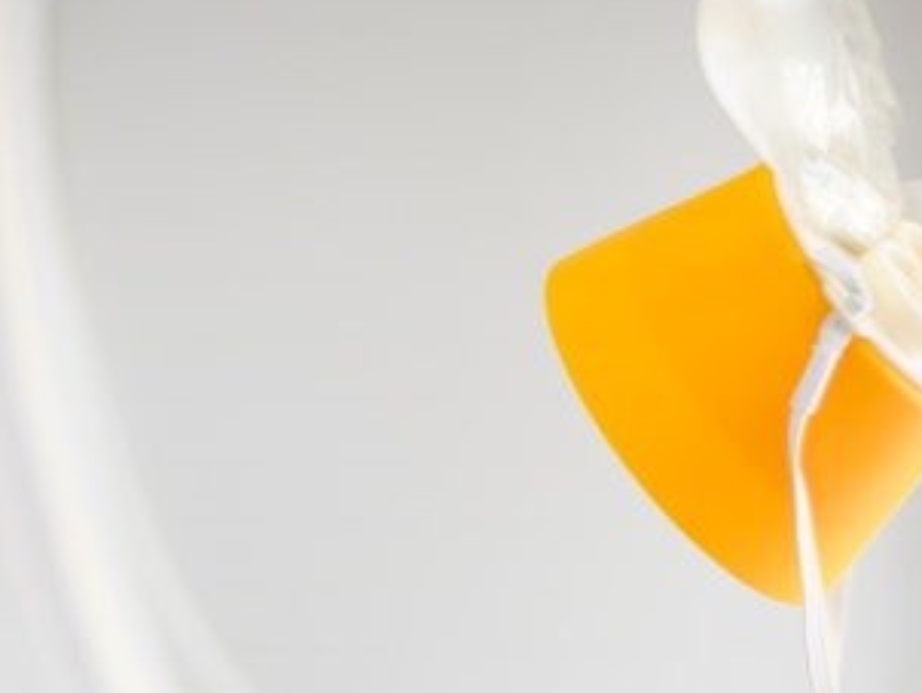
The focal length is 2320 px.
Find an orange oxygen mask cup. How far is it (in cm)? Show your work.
Pixel: (731, 383)
Edges: (612, 236), (868, 541)
Size in the image = sqrt((868 - 612)^2 + (541 - 236)^2) = 398 px
Real size: about 8.8 cm
Distance = focal length * real size / size in the image = 2320 * 8.8 / 398 = 51.3 cm
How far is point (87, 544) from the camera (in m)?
0.696
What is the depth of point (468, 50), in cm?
72.3
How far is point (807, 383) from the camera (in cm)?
49.2
